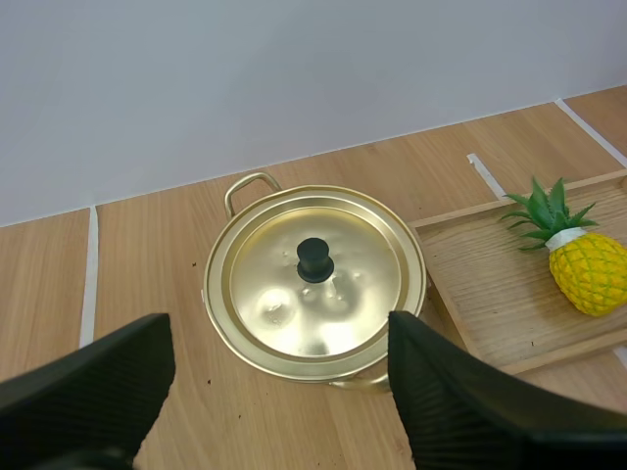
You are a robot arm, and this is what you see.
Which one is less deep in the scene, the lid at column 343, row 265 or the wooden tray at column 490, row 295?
The lid
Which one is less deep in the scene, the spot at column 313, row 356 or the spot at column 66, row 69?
The spot at column 313, row 356
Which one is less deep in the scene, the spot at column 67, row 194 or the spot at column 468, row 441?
The spot at column 468, row 441
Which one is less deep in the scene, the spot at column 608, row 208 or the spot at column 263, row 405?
The spot at column 263, row 405
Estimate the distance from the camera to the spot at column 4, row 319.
37 cm
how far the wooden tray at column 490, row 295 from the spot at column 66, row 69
42 cm
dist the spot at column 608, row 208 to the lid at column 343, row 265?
31 cm
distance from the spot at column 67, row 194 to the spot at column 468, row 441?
48 cm
